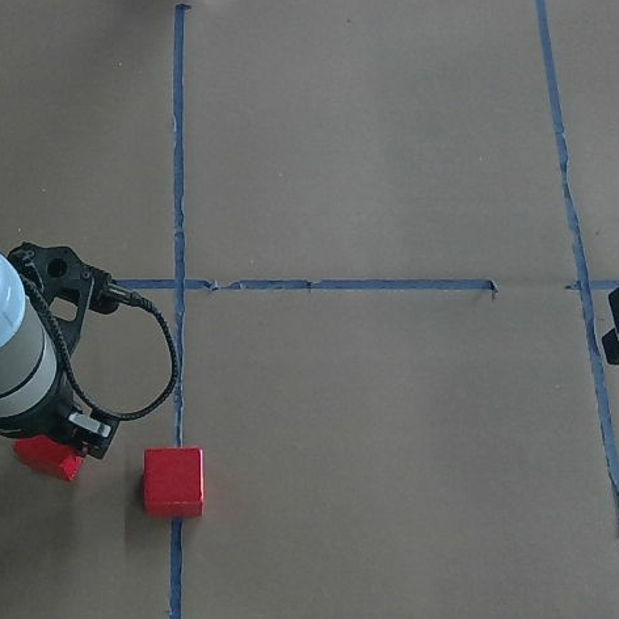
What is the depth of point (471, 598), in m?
0.792
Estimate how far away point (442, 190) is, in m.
0.938
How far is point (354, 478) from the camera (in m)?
0.830
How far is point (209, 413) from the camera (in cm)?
85.2
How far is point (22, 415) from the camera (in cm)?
63.6
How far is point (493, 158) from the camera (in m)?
0.950
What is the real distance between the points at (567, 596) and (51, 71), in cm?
73.3
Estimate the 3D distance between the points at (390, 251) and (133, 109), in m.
0.312
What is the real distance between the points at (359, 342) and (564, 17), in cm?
46.9
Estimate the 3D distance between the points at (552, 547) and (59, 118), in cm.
64.7
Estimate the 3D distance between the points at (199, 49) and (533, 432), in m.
0.532
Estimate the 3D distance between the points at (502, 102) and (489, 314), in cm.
25.2
